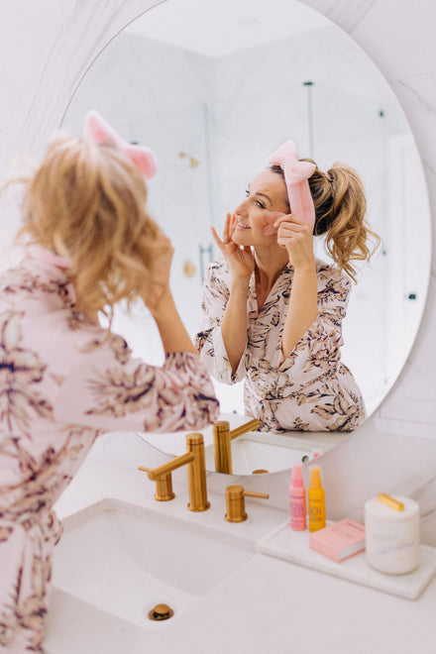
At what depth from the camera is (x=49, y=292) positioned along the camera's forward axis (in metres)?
0.77

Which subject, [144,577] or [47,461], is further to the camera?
[144,577]

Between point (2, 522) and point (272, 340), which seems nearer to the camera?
point (2, 522)

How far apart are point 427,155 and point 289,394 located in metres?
0.47

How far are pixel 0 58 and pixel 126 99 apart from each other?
471 mm

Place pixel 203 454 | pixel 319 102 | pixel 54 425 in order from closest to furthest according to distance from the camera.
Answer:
pixel 54 425 < pixel 319 102 < pixel 203 454

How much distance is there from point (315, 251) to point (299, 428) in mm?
332

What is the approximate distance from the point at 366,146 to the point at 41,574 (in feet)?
2.67

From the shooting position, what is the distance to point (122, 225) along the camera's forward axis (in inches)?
26.8

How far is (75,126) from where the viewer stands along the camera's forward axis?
1.34 metres

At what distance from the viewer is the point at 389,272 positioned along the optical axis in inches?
37.6

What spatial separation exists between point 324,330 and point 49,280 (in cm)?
49

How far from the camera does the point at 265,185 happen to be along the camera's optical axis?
1.03 meters

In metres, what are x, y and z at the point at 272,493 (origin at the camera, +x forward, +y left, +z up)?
(1.16, -0.11, -0.33)

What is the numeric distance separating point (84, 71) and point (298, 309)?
2.43 feet

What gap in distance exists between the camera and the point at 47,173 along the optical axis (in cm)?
71

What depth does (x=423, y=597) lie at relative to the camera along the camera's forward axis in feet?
2.89

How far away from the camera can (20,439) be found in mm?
767

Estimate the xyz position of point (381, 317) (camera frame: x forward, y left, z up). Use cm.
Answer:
(97, -27, 2)

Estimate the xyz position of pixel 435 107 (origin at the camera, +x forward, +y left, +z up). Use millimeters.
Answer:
(879, -325, 328)

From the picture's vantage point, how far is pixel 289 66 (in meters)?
0.99

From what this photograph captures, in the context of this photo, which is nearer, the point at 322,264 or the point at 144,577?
the point at 322,264

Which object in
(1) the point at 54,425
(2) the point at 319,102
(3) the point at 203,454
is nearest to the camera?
(1) the point at 54,425
